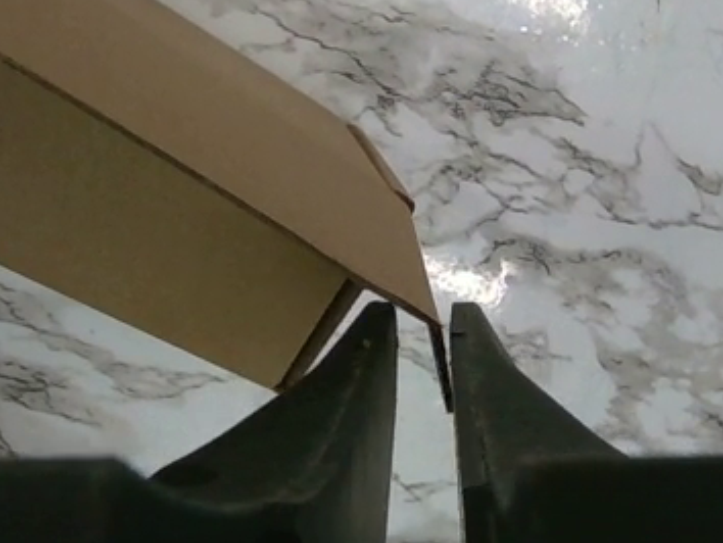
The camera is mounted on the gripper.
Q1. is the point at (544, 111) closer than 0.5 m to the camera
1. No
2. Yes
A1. 2

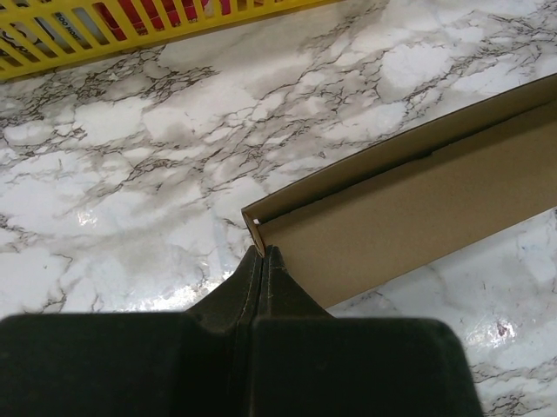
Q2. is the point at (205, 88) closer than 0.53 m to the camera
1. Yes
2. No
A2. 1

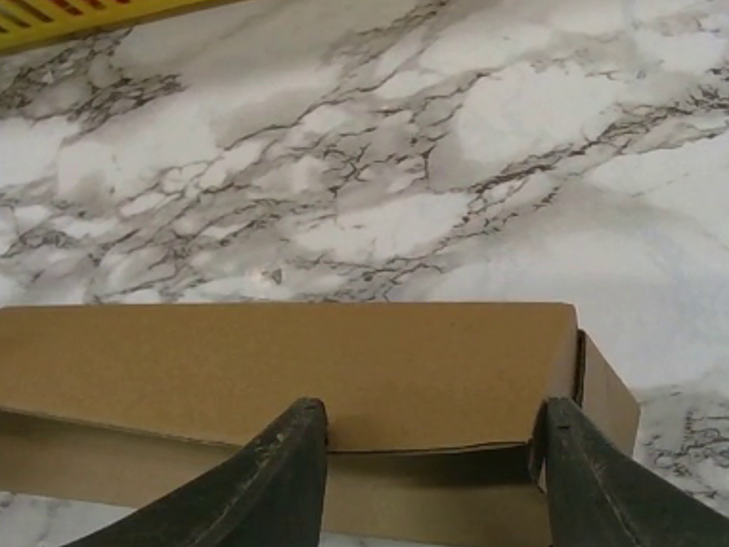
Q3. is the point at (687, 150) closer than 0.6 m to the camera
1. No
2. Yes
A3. 2

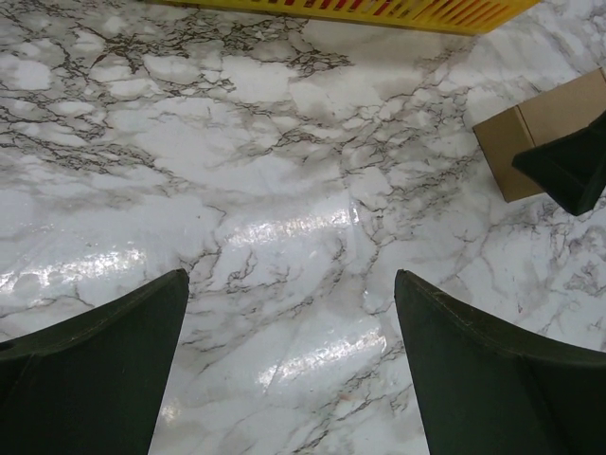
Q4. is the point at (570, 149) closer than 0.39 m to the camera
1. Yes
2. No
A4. 1

